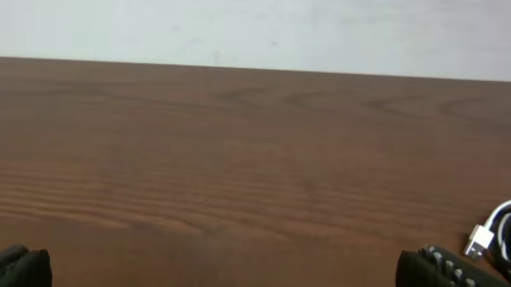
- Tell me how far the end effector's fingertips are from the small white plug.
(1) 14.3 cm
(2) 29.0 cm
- 2
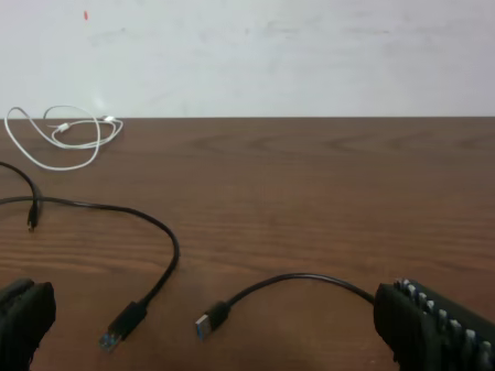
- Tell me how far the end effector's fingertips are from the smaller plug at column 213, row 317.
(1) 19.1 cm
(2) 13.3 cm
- 1
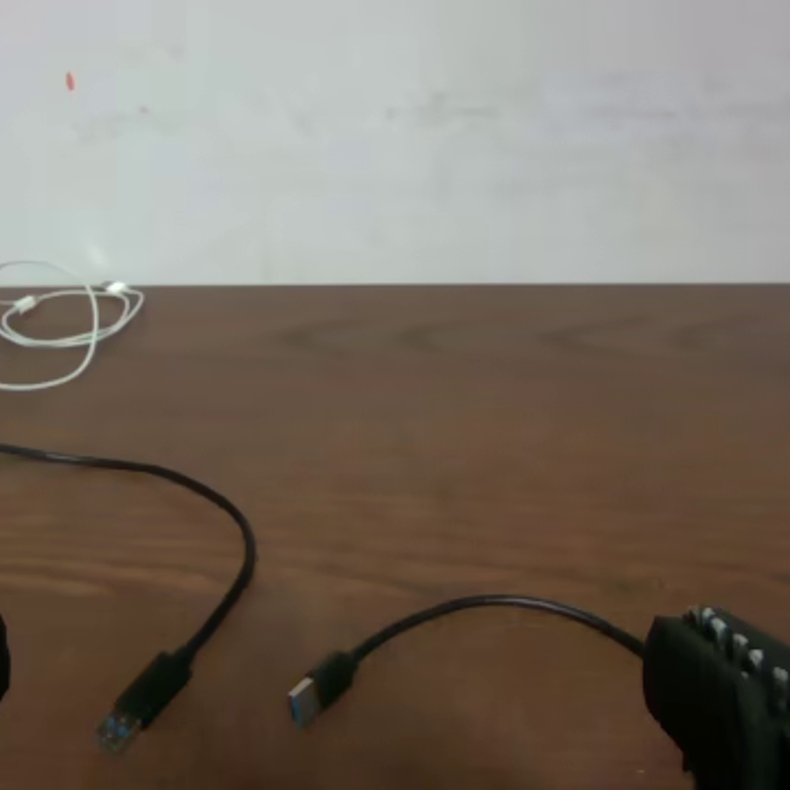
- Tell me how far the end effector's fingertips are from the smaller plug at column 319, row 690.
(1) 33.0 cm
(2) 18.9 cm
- 2
